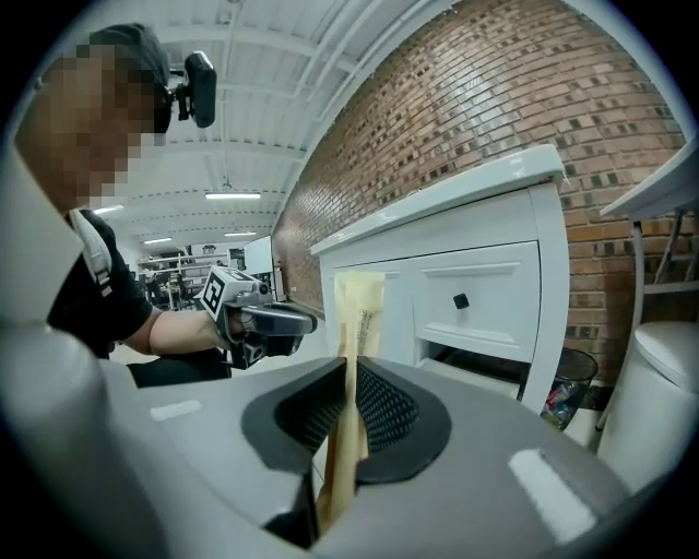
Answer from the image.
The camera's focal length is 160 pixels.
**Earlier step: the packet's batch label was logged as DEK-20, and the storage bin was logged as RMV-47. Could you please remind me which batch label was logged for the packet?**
DEK-20

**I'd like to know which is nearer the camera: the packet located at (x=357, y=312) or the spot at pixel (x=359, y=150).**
The packet located at (x=357, y=312) is nearer the lens.

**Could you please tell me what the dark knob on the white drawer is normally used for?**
Pulling the drawer open

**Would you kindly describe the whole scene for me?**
A gripper is holding a thin, pale yellow packet in a large room with a white ceiling and a brick wall. A white cabinet with a dark-knobbed drawer is ahead, and a person in a dark cap and dark top is on the left with a hand-held device. More equipment can be seen in the background.

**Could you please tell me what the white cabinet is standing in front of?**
The white cabinet is standing in front of a brick wall.

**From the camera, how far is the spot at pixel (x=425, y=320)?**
The depth is 0.40 m.

